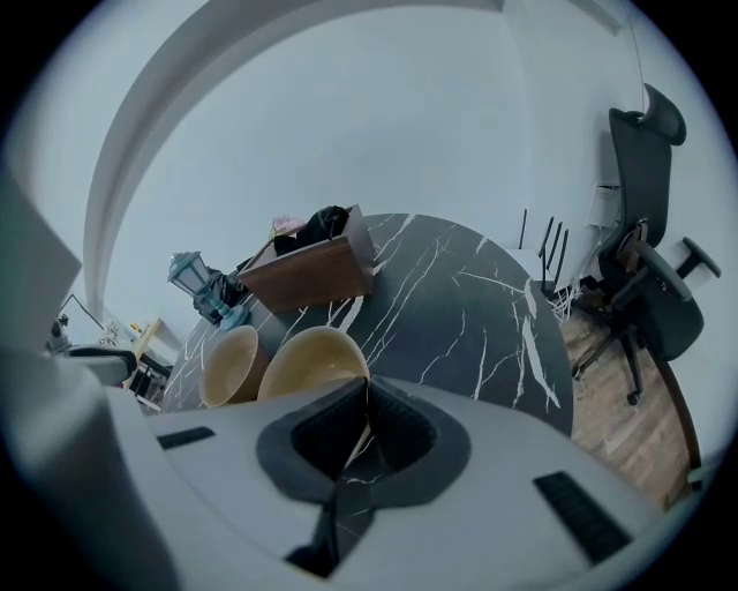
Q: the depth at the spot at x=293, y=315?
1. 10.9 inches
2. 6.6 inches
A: 1.
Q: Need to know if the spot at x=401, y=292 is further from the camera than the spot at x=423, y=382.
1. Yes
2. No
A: 1.
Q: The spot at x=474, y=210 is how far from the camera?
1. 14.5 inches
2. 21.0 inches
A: 2.
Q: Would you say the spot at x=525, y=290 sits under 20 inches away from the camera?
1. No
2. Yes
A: 2.
